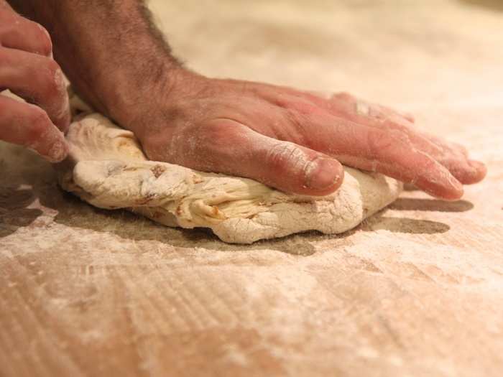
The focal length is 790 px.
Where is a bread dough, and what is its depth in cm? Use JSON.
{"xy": [208, 194], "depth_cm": 41.3}
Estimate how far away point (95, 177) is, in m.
0.428
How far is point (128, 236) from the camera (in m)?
0.424
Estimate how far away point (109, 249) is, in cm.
41.0
